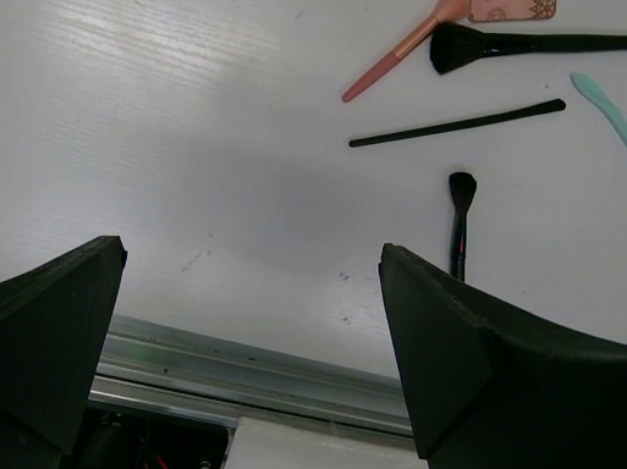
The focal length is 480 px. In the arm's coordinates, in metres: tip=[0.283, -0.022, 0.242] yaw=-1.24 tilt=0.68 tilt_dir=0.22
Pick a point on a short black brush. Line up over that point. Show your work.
Short black brush: pixel (461, 181)
Going straight down, the gripper lands at: (235, 158)
Gap right in the image ≈ 0.184 m
Gap up in the image ≈ -0.019 m
Image right, in the arm's axes = (cos(yaw), sin(yaw)) = (cos(-1.24), sin(-1.24)) = (0.325, -0.946)
Image up, in the arm's axes = (-sin(yaw), cos(yaw)) = (0.946, 0.325)
Move = gap right · image right + gap up · image up = 0.184 · (0.325, -0.946) + (-0.019) · (0.946, 0.325) = (0.042, -0.180) m
New position = tip + move = (0.283, -0.022) + (0.042, -0.180) = (0.325, -0.202) m
Length of the move = √(0.042² + (-0.180)²) = 0.185 m
Lined up before moving (within 0.02 m)? 0.185 ≥ 0.02, so no
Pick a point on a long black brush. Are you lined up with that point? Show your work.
Long black brush: pixel (458, 45)
Going straight down, the gripper lands at: (235, 158)
Gap right in the image ≈ 0.169 m
Gap up in the image ≈ 0.087 m
Image right, in the arm's axes = (cos(yaw), sin(yaw)) = (cos(-1.24), sin(-1.24)) = (0.325, -0.946)
Image up, in the arm's axes = (-sin(yaw), cos(yaw)) = (0.946, 0.325)
Move = gap right · image right + gap up · image up = 0.169 · (0.325, -0.946) + 0.087 · (0.946, 0.325) = (0.137, -0.132) m
New position = tip + move = (0.283, -0.022) + (0.137, -0.132) = (0.420, -0.154) m
Length of the move = √(0.137² + (-0.132)²) = 0.190 m
Lined up (within 0.02 m)? 0.190 ≥ 0.02, so no
